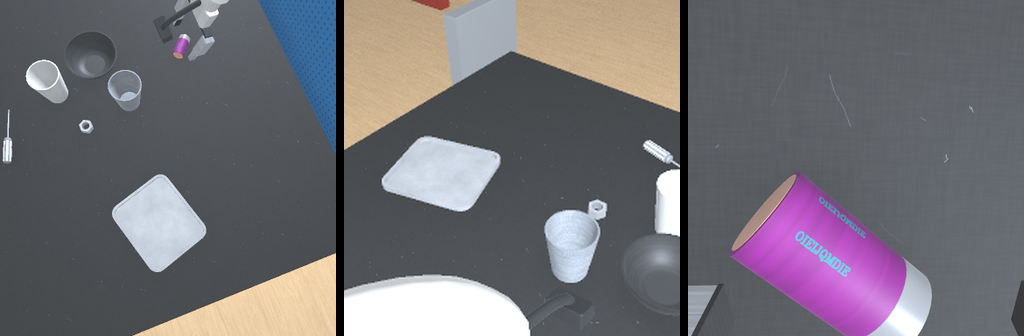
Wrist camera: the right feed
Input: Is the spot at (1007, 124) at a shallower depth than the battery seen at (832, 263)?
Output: No
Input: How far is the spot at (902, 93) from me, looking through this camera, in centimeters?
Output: About 12.1 centimeters
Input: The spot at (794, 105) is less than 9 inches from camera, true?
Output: Yes
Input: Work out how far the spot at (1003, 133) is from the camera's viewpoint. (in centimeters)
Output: About 13.0 centimeters
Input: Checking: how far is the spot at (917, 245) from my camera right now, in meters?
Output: About 0.135 meters
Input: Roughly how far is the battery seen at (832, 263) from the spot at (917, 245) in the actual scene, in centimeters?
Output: About 5.0 centimeters
